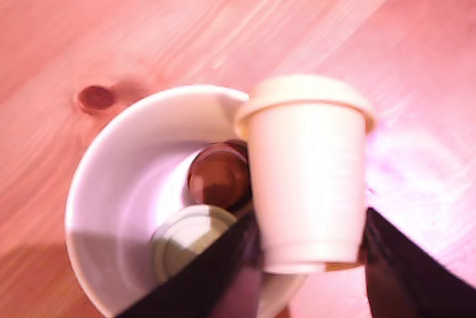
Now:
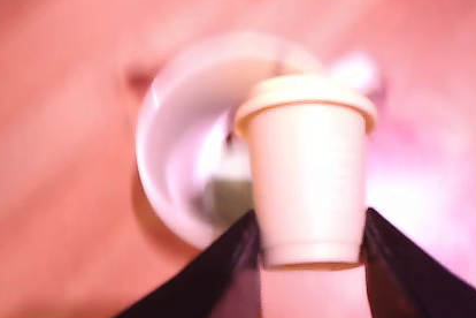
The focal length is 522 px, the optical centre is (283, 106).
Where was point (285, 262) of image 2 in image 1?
moved
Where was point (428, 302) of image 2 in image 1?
on the gripper
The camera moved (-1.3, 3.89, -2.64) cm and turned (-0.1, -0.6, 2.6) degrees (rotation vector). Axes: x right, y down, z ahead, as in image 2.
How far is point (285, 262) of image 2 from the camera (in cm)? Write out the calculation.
In image 1: it moved, so can't triangulate
Depth by eye ≈ 11.2 cm
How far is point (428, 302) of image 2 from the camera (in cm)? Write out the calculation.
In image 1: it moves with the camera, so can't triangulate
Depth by eye ≈ 8.6 cm
